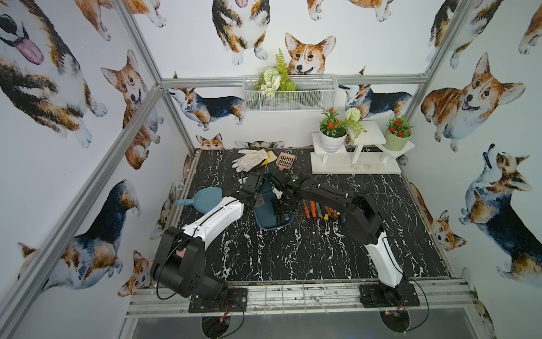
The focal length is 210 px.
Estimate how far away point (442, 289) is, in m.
0.779
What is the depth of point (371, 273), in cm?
81.2
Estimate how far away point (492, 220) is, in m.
0.692
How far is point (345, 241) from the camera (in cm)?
89.2
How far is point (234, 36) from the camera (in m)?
0.825
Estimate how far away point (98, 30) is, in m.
0.645
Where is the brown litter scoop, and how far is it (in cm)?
(286, 161), 118.2 cm
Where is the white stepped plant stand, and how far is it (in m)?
(365, 150), 1.236 m
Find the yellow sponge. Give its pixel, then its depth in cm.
(271, 156), 118.7 cm
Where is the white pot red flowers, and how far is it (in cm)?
(333, 131), 89.4 cm
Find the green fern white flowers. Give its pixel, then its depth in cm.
(277, 78), 79.5 cm
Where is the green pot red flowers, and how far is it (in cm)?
(397, 135), 94.2 cm
